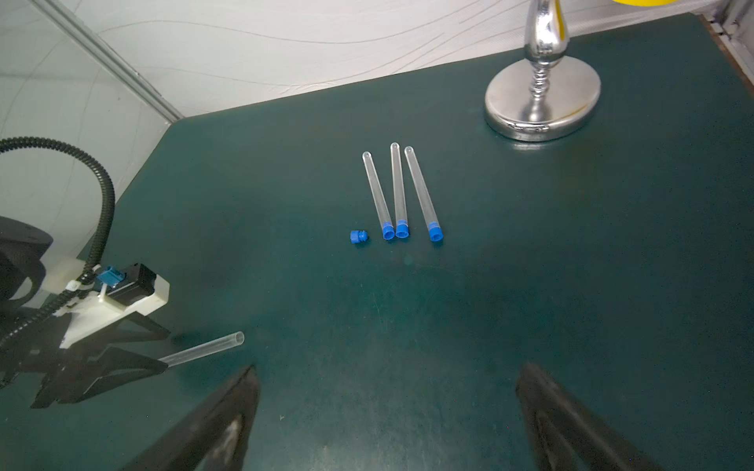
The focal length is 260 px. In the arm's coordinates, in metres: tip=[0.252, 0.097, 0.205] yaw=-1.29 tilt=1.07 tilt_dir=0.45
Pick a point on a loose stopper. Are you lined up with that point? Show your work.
Loose stopper: at (359, 236)
Where the gripper would land, going straight down: (447, 403)
Gap right in the image ~ -0.096 m
Gap up in the image ~ 0.180 m
Image right, in the arm's axes = (cos(yaw), sin(yaw)) = (cos(-1.29), sin(-1.29)) = (0.277, -0.961)
Image up, in the arm's axes = (-sin(yaw), cos(yaw)) = (0.961, 0.277)
Move = gap right * image right + gap up * image up = -0.096 * (0.277, -0.961) + 0.180 * (0.961, 0.277) = (0.146, 0.142) m
Goal = tip + move = (0.252, 0.097) + (0.146, 0.142) = (0.398, 0.239) m
Distance to move = sqrt(0.146**2 + 0.142**2) = 0.204 m
Lined up (within 0.02 m)? 0.204 >= 0.02, so no
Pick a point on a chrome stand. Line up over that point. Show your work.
Chrome stand: at (542, 93)
Where the gripper would land, going straight down: (447, 403)
Gap right in the image ~ 0.169 m
Gap up in the image ~ 0.336 m
Image right, in the arm's axes = (cos(yaw), sin(yaw)) = (cos(-1.29), sin(-1.29)) = (0.277, -0.961)
Image up, in the arm's axes = (-sin(yaw), cos(yaw)) = (0.961, 0.277)
Move = gap right * image right + gap up * image up = 0.169 * (0.277, -0.961) + 0.336 * (0.961, 0.277) = (0.370, -0.069) m
Goal = tip + move = (0.252, 0.097) + (0.370, -0.069) = (0.622, 0.028) m
Distance to move = sqrt(0.370**2 + (-0.069)**2) = 0.376 m
Lined up to begin with (within 0.02 m)? 0.376 >= 0.02, so no
